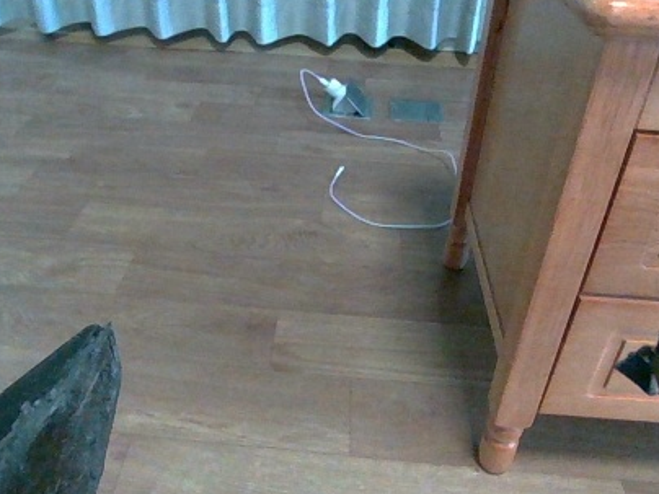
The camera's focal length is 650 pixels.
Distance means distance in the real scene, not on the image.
Question: How far is the point at <38, 5> away from the point at <592, 189>?
Answer: About 165.3 centimetres.

Question: how far between the point at <581, 118> and the point at <155, 299>
Answer: About 65.4 centimetres.

Question: Tell me the distance from the viewpoint to the point at <155, 299>.
Answer: About 92.6 centimetres.

